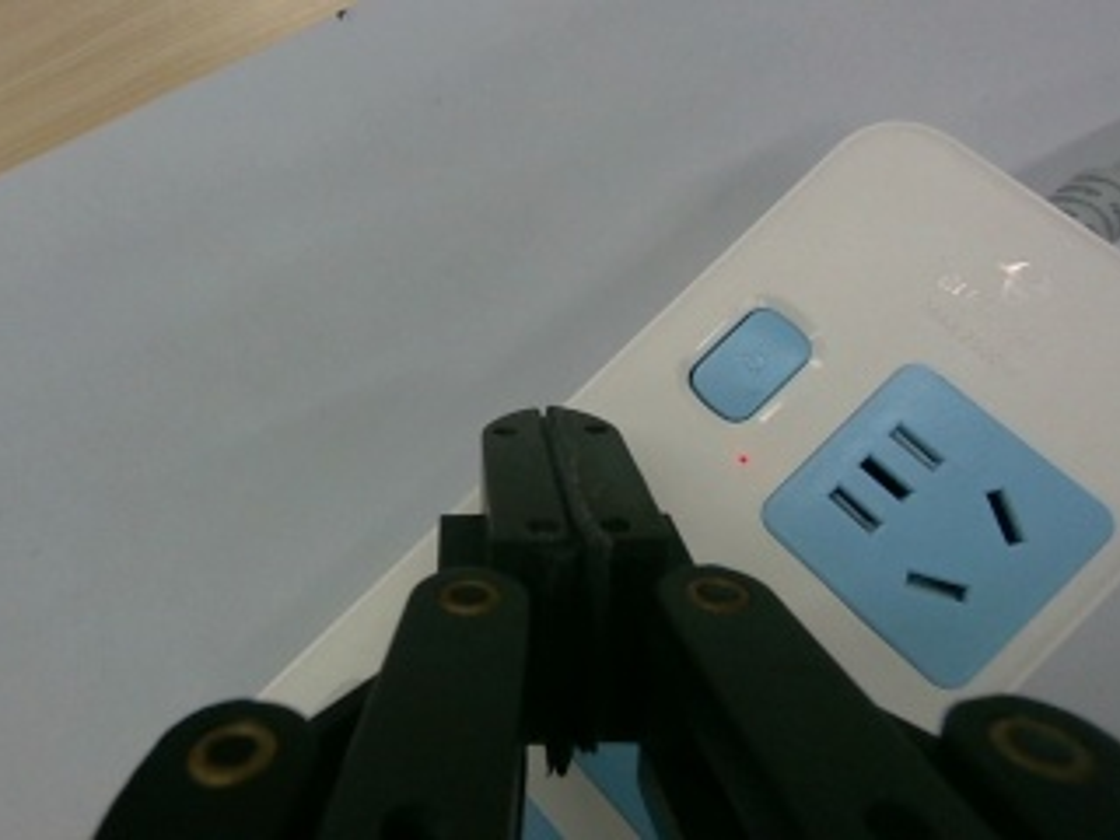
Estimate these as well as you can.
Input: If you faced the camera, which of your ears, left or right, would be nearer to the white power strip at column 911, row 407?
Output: Left.
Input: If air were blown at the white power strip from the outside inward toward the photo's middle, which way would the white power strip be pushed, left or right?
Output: Left.
